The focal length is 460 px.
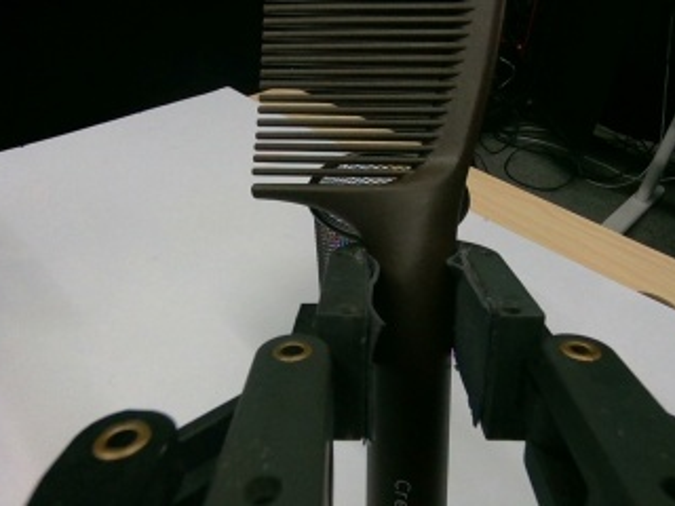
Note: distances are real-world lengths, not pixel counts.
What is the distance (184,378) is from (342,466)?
10.9 cm

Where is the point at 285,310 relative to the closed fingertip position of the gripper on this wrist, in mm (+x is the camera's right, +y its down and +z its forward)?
(-52, 34, 208)

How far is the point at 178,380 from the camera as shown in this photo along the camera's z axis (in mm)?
280

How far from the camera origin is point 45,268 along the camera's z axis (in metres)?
0.357

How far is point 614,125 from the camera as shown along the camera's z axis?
1717 mm

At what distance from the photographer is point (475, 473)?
0.231m

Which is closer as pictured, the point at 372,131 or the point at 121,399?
the point at 372,131

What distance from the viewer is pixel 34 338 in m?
0.307

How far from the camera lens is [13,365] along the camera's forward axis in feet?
0.958

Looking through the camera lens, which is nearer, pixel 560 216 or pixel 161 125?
pixel 560 216

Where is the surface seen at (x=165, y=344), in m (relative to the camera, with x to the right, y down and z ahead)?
(-0.109, 0.059, 0.301)

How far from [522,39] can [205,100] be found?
1622mm

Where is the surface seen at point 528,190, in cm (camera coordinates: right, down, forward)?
(67.6, -22.0, 157.2)

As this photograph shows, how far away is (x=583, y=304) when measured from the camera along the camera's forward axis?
31.4 centimetres

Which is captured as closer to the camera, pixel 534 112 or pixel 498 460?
pixel 498 460

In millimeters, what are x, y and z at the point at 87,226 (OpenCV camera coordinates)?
(-206, -22, 394)

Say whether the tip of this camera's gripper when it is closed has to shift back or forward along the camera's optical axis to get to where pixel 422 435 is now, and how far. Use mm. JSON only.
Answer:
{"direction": "back", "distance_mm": 23}

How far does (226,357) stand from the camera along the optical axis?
292 millimetres

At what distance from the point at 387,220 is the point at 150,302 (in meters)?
0.280

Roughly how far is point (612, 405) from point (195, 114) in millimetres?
567

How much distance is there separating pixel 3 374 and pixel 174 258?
0.413 ft

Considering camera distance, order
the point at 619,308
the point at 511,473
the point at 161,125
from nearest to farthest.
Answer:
the point at 511,473, the point at 619,308, the point at 161,125

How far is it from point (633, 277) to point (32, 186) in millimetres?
538

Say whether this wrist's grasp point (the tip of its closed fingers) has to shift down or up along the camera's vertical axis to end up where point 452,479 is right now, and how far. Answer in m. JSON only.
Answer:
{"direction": "down", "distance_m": 0.109}

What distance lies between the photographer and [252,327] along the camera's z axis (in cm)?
30.9

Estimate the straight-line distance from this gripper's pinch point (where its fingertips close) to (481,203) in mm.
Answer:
357

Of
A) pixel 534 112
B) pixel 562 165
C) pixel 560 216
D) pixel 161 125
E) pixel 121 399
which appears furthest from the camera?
pixel 534 112
